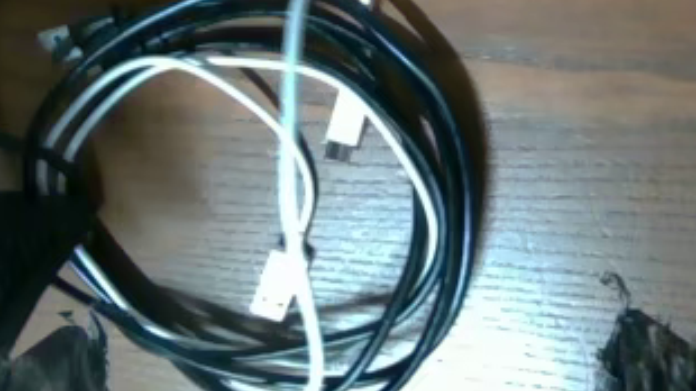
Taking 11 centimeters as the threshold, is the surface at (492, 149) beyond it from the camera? yes
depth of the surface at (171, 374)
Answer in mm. roughly 294 millimeters
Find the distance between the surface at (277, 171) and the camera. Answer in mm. roughly 251 millimeters
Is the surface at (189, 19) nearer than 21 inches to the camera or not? yes
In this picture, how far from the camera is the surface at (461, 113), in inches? roughly 8.9 inches
